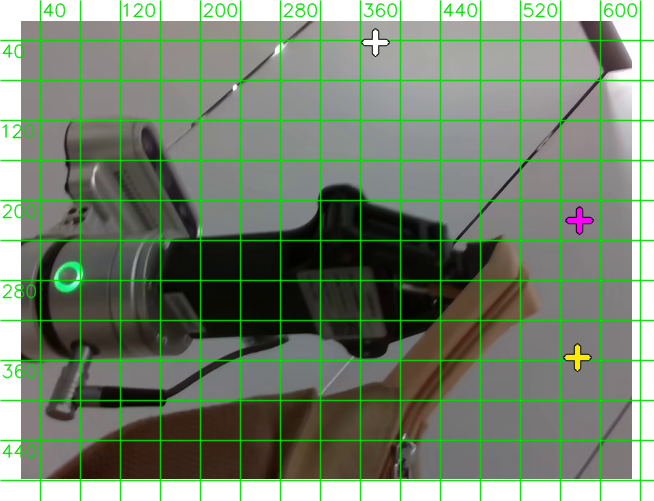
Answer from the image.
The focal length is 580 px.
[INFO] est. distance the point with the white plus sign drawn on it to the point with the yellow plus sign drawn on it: 52cm
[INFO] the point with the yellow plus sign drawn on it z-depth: 81cm
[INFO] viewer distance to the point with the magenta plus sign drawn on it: 89cm
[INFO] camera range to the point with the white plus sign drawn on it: 81cm
